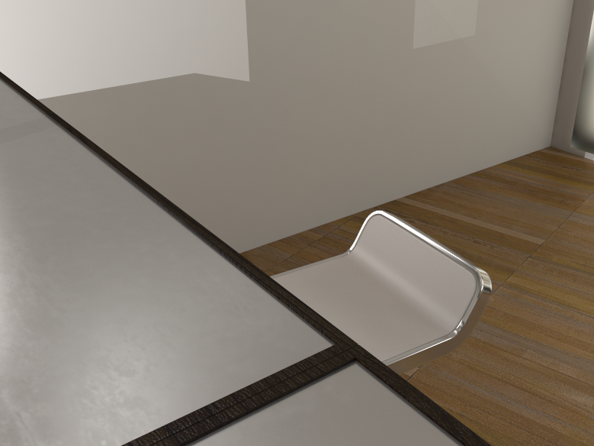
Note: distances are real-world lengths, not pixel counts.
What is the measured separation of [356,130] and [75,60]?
144 centimetres

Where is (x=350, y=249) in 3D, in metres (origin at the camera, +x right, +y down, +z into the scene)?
(0.13, 0.07, 1.68)

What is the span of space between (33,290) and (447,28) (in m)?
3.05

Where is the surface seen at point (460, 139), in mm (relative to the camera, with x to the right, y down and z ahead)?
(942, -479, 3850)

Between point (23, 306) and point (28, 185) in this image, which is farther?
point (28, 185)

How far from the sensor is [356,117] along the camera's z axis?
3.31 metres

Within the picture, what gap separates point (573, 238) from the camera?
3289 mm

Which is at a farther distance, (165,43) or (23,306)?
(165,43)

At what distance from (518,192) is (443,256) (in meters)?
2.51

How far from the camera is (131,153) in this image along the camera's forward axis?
8.76 feet

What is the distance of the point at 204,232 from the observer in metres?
0.94

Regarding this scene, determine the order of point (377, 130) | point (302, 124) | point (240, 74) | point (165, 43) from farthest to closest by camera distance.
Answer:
point (377, 130)
point (302, 124)
point (240, 74)
point (165, 43)

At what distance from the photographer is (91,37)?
94.8 inches

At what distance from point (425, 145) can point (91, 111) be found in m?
1.88

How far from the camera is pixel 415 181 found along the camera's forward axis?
3749 mm

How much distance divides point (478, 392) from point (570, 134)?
2539 mm

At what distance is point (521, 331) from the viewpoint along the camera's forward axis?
2622 millimetres

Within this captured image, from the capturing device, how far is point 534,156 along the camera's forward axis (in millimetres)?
4260

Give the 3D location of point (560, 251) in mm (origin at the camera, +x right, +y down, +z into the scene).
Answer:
(1246, 135, 3176)

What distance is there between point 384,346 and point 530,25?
3.09 meters

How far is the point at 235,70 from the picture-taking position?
9.21ft

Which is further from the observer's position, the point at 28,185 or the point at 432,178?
the point at 432,178

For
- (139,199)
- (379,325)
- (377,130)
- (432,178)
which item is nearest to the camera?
(139,199)
